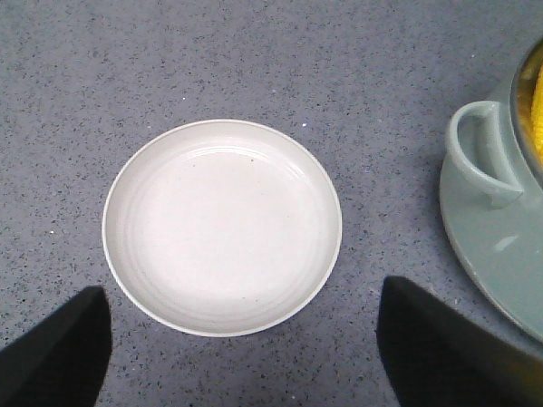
The approach-axis offset between the TCP and the white plate is twenty-five centimetres.
To grasp the white plate, the jaws have to slide left.
